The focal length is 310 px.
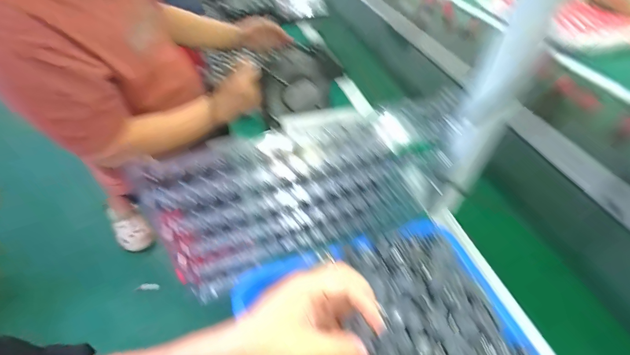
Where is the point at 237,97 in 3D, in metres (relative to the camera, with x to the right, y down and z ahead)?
(-0.174, -0.179, 0.694)

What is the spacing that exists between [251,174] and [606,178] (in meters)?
1.119

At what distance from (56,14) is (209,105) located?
0.941ft

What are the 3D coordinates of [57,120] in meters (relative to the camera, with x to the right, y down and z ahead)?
(-0.426, -0.094, 0.511)

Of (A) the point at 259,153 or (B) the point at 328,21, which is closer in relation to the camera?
(A) the point at 259,153

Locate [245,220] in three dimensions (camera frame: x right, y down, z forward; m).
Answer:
(-0.084, 0.051, 0.373)

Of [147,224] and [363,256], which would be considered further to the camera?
[147,224]

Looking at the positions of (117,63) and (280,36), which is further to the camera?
(280,36)

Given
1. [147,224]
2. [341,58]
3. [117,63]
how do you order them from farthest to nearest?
1. [147,224]
2. [341,58]
3. [117,63]

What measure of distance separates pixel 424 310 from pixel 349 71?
102.7 cm

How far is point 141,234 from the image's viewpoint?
51.31 inches

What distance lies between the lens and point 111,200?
4.245ft

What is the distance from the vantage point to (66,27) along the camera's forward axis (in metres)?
0.554

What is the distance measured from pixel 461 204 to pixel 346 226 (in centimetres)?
42.2

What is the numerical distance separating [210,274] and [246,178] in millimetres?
157

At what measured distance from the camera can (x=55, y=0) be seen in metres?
0.510

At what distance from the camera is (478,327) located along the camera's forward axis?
365mm

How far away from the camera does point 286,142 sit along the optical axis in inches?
12.97

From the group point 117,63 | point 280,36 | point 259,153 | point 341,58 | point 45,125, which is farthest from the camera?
point 341,58

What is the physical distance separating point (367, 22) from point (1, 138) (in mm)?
1573

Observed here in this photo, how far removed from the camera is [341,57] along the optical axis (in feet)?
3.750

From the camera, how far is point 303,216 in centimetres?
40.4

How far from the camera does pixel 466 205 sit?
725mm
